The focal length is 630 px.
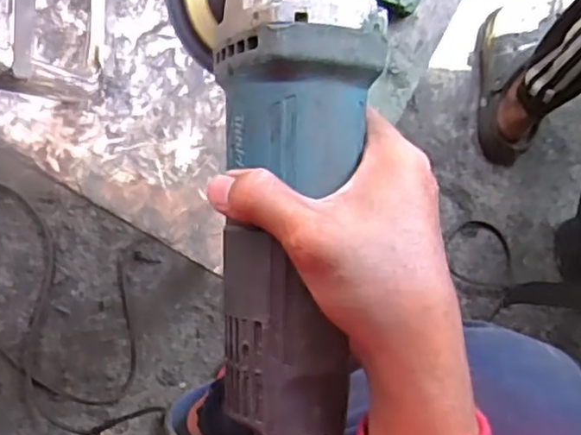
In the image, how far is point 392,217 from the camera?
0.883 ft

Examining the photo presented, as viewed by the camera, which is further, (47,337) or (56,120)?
(47,337)

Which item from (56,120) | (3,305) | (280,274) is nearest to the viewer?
(280,274)

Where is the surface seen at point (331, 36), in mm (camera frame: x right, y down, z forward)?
(15, -75, 275)

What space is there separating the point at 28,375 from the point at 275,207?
0.66 metres

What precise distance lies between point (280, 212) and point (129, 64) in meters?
0.29

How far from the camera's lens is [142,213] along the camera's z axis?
469mm

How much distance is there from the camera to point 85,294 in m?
0.83

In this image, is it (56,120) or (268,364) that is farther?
(56,120)

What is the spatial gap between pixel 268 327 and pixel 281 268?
1.05 inches

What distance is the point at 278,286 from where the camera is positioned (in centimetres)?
27.5

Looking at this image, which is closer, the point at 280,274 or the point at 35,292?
the point at 280,274

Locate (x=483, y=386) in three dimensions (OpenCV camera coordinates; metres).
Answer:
(0.103, 0.094, 0.365)

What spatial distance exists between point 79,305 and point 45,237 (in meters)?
0.11

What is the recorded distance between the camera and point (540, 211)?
3.463 feet

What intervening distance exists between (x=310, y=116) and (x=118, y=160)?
23.7 cm

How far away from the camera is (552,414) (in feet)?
1.22

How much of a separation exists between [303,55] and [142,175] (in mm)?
237

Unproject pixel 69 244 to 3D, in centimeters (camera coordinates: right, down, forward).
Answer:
(-30.9, 3.7, 83.8)

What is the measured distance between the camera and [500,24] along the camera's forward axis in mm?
1062

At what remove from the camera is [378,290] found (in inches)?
10.05

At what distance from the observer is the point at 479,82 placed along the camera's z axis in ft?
3.49

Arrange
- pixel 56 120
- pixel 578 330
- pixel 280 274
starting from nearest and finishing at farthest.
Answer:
pixel 280 274
pixel 56 120
pixel 578 330
